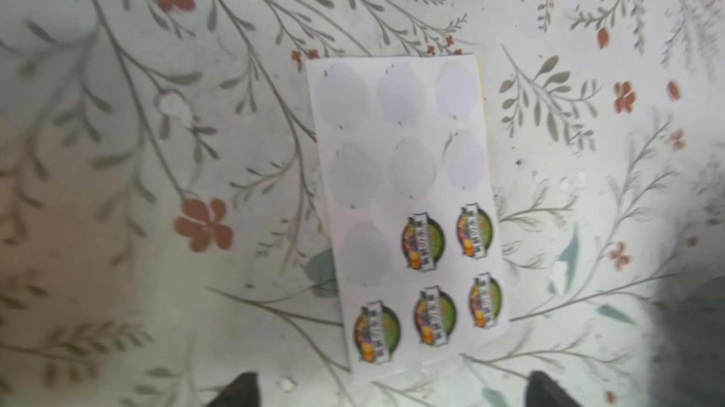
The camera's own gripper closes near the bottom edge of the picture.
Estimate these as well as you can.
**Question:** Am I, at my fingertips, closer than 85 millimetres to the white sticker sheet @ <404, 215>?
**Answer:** yes

